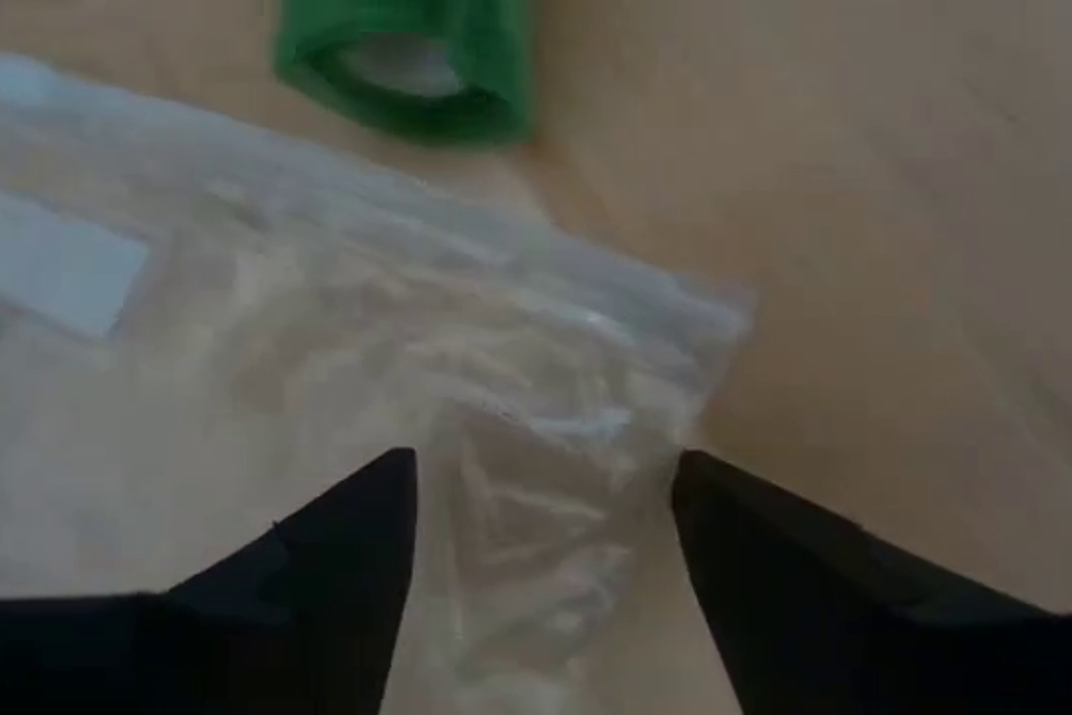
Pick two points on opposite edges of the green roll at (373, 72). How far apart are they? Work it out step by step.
Actual span: about 4.8 cm
Opposite edges: (276, 72), (531, 72)
Apparent span = 531 - 276 = 255 px
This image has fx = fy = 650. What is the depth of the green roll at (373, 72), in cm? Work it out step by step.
Distance from the camera = focal length * actual span / apparent span = 650 * 4.8 / 255 = 12.2 cm
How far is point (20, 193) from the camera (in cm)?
14.0
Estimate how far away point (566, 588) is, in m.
0.116
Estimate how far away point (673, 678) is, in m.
0.113
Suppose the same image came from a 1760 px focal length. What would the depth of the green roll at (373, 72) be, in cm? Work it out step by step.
Distance from the camera = focal length * actual span / apparent span = 1760 * 4.8 / 255 = 33.1 cm
